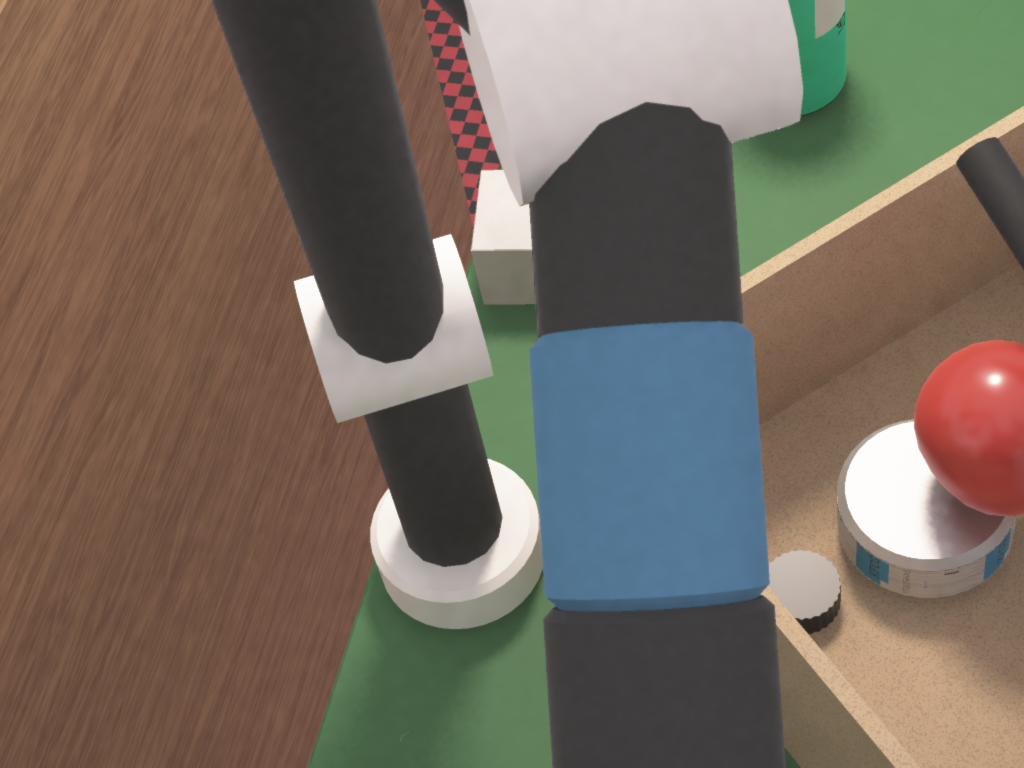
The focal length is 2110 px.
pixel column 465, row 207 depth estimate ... 202.2cm
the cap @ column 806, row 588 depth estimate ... 100.3cm
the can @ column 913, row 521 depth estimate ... 99.4cm
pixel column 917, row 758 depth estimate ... 96.4cm
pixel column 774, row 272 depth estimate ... 98.5cm
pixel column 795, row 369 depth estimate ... 105.8cm
